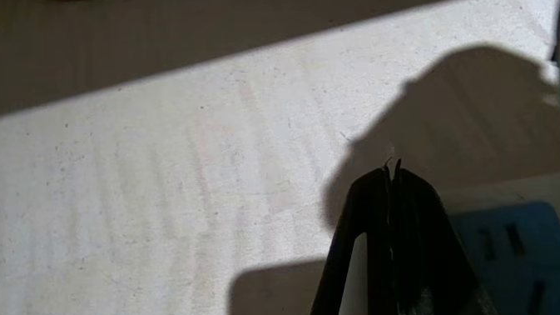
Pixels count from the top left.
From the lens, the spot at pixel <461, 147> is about 181 millimeters away.
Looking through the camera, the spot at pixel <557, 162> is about 168 millimeters away.
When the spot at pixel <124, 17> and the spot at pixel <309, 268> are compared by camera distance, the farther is the spot at pixel <124, 17>.
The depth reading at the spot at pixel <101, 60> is 256 millimeters.
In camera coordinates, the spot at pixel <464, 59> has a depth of 207 millimeters.
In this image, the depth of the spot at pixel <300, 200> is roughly 184 millimeters.
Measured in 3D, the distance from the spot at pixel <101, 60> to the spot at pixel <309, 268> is 147 millimeters.
